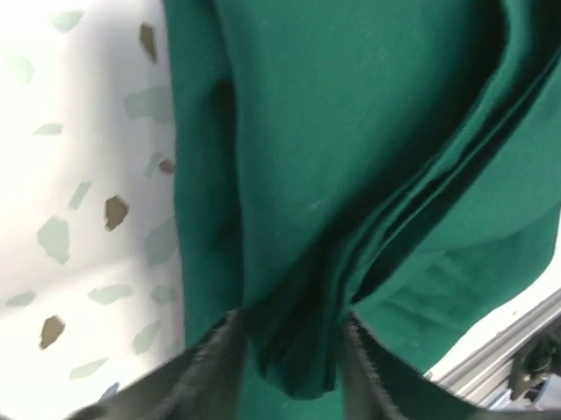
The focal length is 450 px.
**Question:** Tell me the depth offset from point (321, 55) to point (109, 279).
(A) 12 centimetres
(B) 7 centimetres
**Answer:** B

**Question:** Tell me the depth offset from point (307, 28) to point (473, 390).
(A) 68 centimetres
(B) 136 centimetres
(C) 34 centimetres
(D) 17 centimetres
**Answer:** C

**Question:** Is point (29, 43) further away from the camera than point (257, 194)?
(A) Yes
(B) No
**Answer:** A

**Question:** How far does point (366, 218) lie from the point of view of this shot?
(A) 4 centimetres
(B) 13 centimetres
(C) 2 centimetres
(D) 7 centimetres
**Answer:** B

